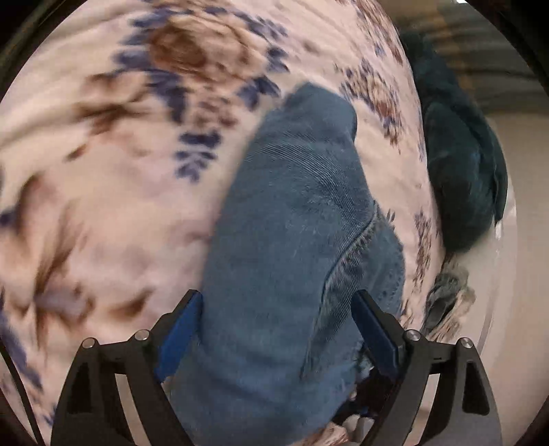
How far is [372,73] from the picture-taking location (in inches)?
11.19

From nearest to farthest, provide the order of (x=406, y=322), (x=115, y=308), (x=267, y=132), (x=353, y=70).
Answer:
(x=115, y=308), (x=267, y=132), (x=353, y=70), (x=406, y=322)

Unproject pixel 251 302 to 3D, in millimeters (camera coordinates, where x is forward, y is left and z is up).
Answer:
(106, 14, -37)

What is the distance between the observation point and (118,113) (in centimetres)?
8.1

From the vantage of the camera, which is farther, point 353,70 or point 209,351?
point 353,70

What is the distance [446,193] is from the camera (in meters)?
0.495

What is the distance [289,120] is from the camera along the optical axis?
13.3 cm

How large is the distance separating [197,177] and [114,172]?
51 millimetres

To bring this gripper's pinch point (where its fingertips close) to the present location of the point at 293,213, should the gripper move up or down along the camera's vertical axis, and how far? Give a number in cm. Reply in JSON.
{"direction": "up", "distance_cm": 4.5}

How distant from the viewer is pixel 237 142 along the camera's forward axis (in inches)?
5.21

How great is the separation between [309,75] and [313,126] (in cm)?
11.0

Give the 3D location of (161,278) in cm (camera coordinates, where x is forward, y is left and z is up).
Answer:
(10.6, 6.7, -2.6)

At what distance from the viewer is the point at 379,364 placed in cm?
7.2

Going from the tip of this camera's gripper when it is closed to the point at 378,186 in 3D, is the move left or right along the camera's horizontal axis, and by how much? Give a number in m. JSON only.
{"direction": "right", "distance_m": 0.139}

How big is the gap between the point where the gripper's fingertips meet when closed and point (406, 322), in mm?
461

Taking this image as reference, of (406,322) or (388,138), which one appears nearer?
(388,138)

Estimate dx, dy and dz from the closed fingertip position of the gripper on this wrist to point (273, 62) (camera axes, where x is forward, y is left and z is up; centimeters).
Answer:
(1.8, 0.5, 19.3)

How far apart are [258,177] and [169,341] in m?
0.098

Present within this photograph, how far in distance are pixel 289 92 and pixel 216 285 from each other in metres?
0.170

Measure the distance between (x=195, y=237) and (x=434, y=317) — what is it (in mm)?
816

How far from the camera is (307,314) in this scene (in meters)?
0.111

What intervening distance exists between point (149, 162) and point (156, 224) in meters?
0.036

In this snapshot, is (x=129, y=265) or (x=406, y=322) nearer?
(x=129, y=265)

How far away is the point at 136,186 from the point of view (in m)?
0.095

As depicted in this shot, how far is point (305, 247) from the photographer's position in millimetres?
114

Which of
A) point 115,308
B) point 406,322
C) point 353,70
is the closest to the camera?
point 115,308

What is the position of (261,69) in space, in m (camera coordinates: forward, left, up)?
(0.140, 0.015, 0.140)
